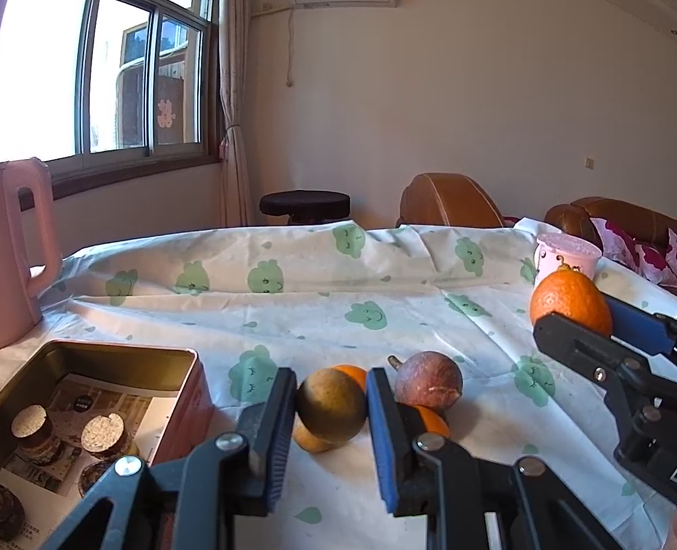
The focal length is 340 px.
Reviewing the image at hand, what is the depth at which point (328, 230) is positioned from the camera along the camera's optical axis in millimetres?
453

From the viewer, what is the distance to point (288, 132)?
2405mm

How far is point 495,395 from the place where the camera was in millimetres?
235

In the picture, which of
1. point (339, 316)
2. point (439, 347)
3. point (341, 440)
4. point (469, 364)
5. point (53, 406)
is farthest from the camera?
point (339, 316)

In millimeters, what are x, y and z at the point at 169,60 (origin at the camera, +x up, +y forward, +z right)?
(1358, 1592, -1030)

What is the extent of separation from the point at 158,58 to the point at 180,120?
527 mm

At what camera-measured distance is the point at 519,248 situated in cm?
49.1

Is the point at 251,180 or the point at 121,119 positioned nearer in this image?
the point at 121,119

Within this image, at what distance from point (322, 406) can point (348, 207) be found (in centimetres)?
210.2

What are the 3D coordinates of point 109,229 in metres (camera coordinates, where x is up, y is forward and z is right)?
(0.214, 1.234, -1.006)

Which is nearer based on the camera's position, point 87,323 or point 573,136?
point 87,323

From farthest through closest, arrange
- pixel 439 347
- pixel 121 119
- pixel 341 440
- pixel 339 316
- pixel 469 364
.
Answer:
pixel 121 119
pixel 339 316
pixel 439 347
pixel 469 364
pixel 341 440

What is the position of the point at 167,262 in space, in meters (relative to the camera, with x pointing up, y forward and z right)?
(0.018, 0.388, -0.217)

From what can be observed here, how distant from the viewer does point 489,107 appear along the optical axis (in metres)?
2.142

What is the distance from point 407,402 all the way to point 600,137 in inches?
122.69

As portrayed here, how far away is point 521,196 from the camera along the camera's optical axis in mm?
2348

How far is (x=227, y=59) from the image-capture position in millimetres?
1850

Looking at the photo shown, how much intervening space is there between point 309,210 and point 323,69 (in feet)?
3.826

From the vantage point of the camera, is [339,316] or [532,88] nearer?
[339,316]

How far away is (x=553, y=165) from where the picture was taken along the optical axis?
2.211 metres

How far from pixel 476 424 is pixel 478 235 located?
1.132 ft

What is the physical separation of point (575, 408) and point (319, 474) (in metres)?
0.210

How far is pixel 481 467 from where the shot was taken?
0.227ft
